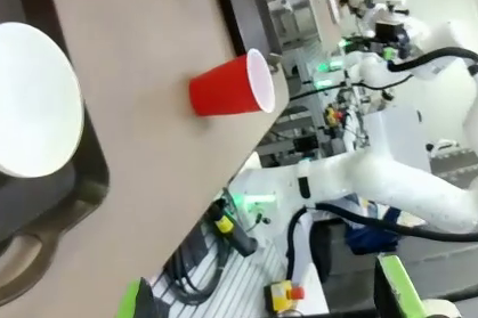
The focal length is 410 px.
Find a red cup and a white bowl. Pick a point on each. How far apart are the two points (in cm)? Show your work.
Red cup: pixel (239, 87), depth ≈ 59.5 cm
White bowl: pixel (18, 100), depth ≈ 30.0 cm
Difference across the image ≈ 18.1 cm
Depth difference = 59.5 − 30.0 = 29.5 cm
Total distance = √(difference across the image² + depth difference²) = √(18.1² + 29.5²) = 34.6 cm
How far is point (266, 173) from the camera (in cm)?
116.3
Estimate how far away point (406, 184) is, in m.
1.00
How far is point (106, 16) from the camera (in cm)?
48.7
